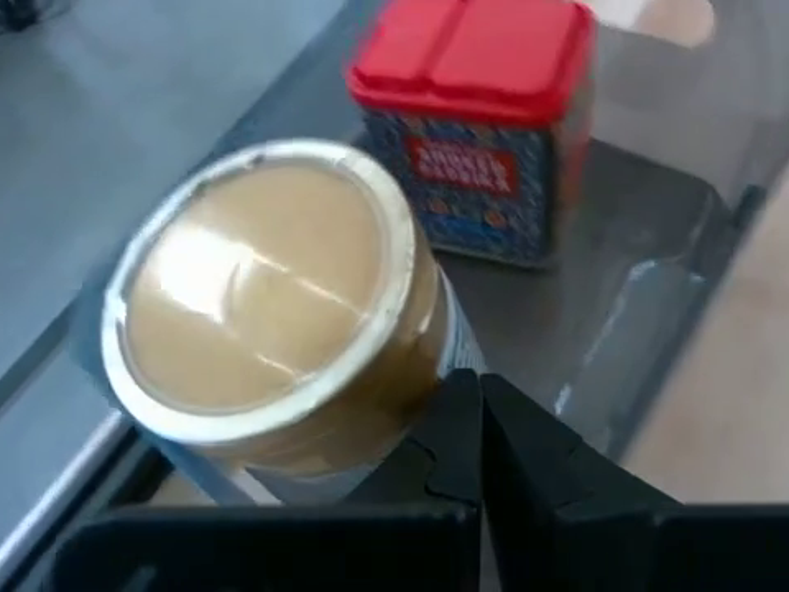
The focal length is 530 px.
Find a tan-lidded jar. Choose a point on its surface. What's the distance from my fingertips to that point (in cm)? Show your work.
Where the fingertips would meet: pixel (478, 394), depth ≈ 11.0 cm
Tan-lidded jar: pixel (286, 334), depth ≈ 8.7 cm
Ahead = object depth - fingertip depth = 8.7 - 11.0 = -2.3 cm
Right of the fingertips ≈ -3.3 cm
Down from the fingertips ≈ -1.4 cm
Distance = sqrt(ahead^2 + right^2 + down^2) = sqrt((-2.3)^2 + (-3.3)^2 + (-1.4)^2) = 4.3 cm
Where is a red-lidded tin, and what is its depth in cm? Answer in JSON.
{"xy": [469, 76], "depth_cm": 14.2}
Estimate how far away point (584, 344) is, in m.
0.19
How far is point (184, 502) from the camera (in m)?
0.19
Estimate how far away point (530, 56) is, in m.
0.14
